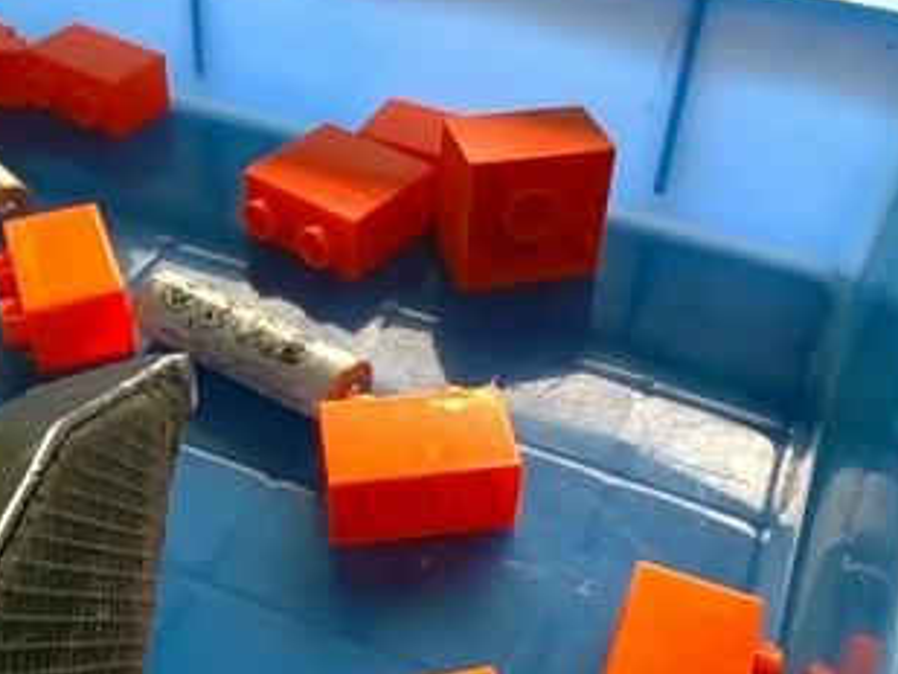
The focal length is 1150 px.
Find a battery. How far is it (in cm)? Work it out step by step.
Location: (257, 350)
Endpoints: (236, 379), (265, 315)
Size in pixels = √((265 - 236)² + (379 - 315)²) = 70 px
Actual size ≈ 1.4 cm
Distance = focal length × actual size / size in pixels = 1150 × 1.4 / 70 = 23.0 cm
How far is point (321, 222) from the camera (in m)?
0.256
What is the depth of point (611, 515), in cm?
21.4
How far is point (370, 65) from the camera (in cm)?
29.0
